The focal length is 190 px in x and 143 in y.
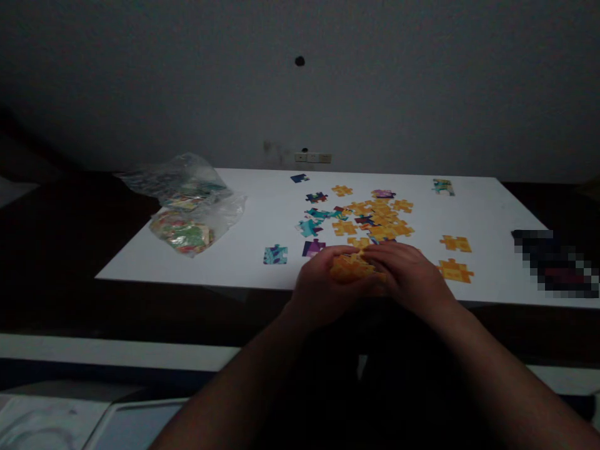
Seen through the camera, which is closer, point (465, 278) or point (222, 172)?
point (465, 278)

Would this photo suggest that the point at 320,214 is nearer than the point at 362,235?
No

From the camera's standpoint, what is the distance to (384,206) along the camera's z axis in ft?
1.497

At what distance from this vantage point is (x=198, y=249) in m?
0.394

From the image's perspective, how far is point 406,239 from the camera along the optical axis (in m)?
0.388

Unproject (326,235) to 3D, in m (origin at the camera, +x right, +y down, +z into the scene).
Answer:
(0.058, 0.029, 0.408)

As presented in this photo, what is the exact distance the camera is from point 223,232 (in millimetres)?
431

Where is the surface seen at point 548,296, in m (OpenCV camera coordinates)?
(0.439, 0.166, 0.311)

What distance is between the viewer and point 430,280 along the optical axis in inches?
10.04

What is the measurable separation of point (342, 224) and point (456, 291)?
0.251 meters

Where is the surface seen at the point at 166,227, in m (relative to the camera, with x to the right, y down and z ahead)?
(-0.256, 0.005, 0.393)

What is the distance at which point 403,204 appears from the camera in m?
0.461

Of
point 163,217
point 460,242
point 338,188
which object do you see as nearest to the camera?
point 460,242

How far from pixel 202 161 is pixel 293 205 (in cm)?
21.9

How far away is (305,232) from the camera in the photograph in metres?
0.417

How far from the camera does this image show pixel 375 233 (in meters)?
0.401

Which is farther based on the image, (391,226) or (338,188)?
(338,188)

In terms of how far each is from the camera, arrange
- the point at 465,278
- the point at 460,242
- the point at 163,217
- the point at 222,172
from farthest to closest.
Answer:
1. the point at 222,172
2. the point at 163,217
3. the point at 460,242
4. the point at 465,278

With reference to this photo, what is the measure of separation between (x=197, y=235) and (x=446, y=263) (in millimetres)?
481

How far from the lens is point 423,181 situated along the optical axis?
519 mm

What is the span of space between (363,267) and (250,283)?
203 mm

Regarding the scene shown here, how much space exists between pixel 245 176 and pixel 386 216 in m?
0.427

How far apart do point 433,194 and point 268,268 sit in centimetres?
47.6
